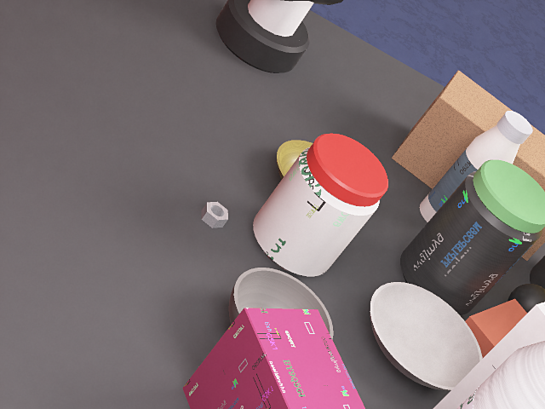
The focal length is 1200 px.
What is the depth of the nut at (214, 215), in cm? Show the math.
Physical size ≈ 2.1 cm
Edge pixels: (202, 215), (227, 215)
Size in pixels = 227 - 202 = 25 px
Depth = focal length * physical size / size in pixels = 1200 * 2.1 / 25 = 100.8 cm
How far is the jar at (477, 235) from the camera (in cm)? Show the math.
Physical size ≈ 13.1 cm
Edge pixels: (430, 291), (529, 176)
Size in pixels = sqrt((529 - 430)^2 + (291 - 176)^2) = 152 px
Depth = focal length * physical size / size in pixels = 1200 * 13.1 / 152 = 103.4 cm
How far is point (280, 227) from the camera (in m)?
0.959
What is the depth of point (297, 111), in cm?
116.2
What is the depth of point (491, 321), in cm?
102.9
